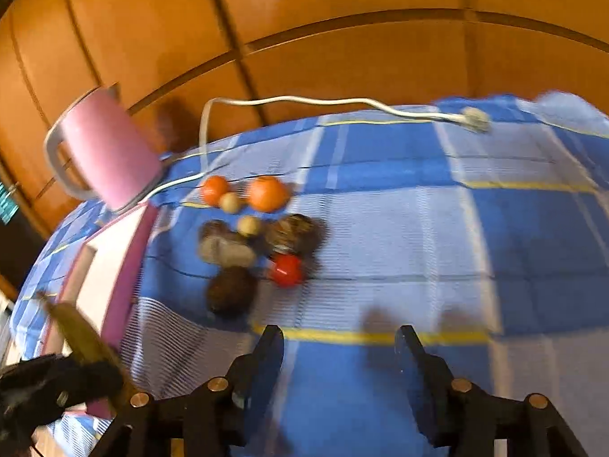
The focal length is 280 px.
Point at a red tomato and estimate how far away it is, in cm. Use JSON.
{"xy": [285, 271], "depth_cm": 20.3}
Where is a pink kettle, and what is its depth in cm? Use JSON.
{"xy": [114, 158], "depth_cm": 32.8}
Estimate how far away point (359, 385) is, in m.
0.151
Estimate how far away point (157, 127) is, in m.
0.467
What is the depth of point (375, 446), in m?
0.124
